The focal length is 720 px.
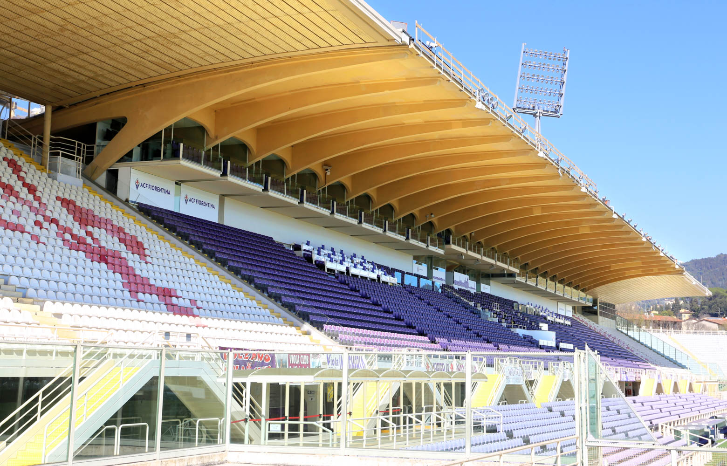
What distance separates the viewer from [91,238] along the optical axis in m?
18.5

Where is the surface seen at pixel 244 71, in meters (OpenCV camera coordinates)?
(-3.05, -4.14, 18.45)

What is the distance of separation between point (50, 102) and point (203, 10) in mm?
8560

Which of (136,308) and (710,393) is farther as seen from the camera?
(710,393)

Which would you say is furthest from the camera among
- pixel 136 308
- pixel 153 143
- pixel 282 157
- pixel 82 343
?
pixel 282 157

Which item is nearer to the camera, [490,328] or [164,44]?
[164,44]

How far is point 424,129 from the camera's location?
2320cm

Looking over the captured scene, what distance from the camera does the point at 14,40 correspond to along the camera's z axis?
16.7 m

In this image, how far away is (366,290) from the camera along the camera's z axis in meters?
29.3

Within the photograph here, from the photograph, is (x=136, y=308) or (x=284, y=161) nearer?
(x=136, y=308)

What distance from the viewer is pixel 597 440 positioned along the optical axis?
8508 mm

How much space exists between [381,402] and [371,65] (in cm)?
908

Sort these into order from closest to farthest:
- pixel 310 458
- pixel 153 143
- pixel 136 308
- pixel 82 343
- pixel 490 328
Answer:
pixel 82 343 → pixel 310 458 → pixel 136 308 → pixel 153 143 → pixel 490 328

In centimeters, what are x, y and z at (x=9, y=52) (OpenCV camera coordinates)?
(-860, -437, 1747)

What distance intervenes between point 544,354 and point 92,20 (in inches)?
466

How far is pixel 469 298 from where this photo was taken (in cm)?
4069

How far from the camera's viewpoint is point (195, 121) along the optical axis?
21875 millimetres

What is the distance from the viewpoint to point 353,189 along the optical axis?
29.6 metres

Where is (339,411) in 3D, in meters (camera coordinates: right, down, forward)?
(-0.34, 2.58, 10.41)

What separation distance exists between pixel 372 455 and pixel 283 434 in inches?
55.4

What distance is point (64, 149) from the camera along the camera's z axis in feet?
72.2

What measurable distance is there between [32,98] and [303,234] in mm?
12161

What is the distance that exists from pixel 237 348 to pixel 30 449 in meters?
8.27
